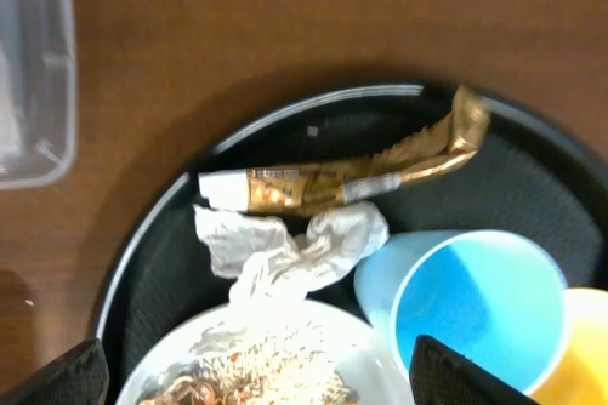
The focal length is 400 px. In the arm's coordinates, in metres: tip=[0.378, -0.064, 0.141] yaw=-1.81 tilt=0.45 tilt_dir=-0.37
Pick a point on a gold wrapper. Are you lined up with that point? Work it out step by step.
Gold wrapper: pixel (307, 188)
Going straight down, the gripper lands at: (246, 283)
Offset right in the image ≈ 0.031 m
Offset up in the image ≈ 0.049 m
Image right, in the arm's axes = (cos(yaw), sin(yaw)) = (cos(-1.81), sin(-1.81)) = (-0.237, -0.972)
Image up, in the arm's axes = (-sin(yaw), cos(yaw)) = (0.972, -0.237)
Move = offset right * image right + offset up * image up = 0.031 * (-0.237, -0.972) + 0.049 * (0.972, -0.237) = (0.040, -0.042) m
Target = tip + move = (0.378, -0.064) + (0.040, -0.042) = (0.418, -0.106) m
Length of the move = sqrt(0.040^2 + (-0.042)^2) = 0.058 m
Lined up (within 0.02 m)? 0.058 >= 0.02, so no
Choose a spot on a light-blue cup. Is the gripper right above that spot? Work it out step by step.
Light-blue cup: pixel (461, 286)
Going straight down, the gripper lands at: (246, 283)
Offset right in the image ≈ 0.121 m
Offset up in the image ≈ -0.004 m
Image right, in the arm's axes = (cos(yaw), sin(yaw)) = (cos(-1.81), sin(-1.81)) = (-0.237, -0.972)
Image up, in the arm's axes = (-sin(yaw), cos(yaw)) = (0.972, -0.237)
Move = offset right * image right + offset up * image up = 0.121 * (-0.237, -0.972) + (-0.004) * (0.972, -0.237) = (-0.033, -0.117) m
Target = tip + move = (0.378, -0.064) + (-0.033, -0.117) = (0.345, -0.181) m
Length of the move = sqrt((-0.033)^2 + (-0.117)^2) = 0.122 m
Lined up (within 0.02 m)? 0.122 >= 0.02, so no
